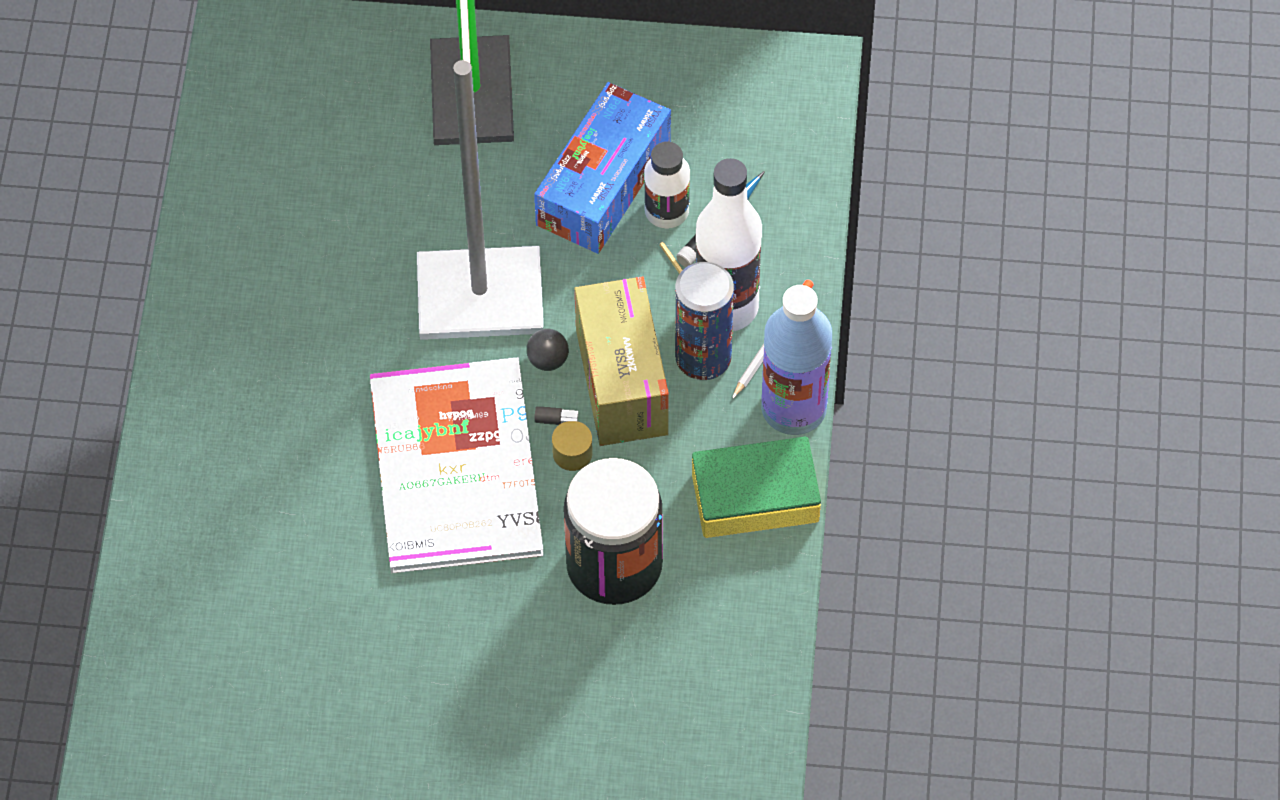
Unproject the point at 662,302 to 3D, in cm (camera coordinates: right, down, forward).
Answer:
(2.1, -9.2, 381.5)

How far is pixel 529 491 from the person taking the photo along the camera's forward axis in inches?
145.68

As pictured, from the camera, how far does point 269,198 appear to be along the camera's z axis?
12.713ft

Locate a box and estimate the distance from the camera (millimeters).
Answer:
(621, 361), 3692 millimeters

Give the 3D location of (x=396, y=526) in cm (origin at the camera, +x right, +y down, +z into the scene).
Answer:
(-22.3, 11.6, 368.3)

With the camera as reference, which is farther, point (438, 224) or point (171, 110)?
point (171, 110)

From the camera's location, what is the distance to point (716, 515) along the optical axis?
11.995 ft

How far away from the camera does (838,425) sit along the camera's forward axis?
481.7cm

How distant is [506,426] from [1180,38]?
165.2cm

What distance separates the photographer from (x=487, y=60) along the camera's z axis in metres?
3.935

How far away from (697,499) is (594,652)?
0.177m

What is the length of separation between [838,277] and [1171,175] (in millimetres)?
1265

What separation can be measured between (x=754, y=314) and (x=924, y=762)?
0.965 m

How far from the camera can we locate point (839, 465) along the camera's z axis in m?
4.790

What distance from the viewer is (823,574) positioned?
4719mm

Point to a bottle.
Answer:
[666, 186]

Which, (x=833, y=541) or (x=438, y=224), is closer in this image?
(x=438, y=224)

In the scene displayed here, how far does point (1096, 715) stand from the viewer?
4.627 metres

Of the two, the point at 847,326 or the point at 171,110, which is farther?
the point at 171,110
